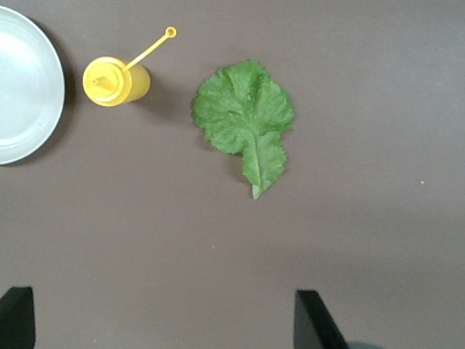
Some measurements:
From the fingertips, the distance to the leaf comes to 399 mm.
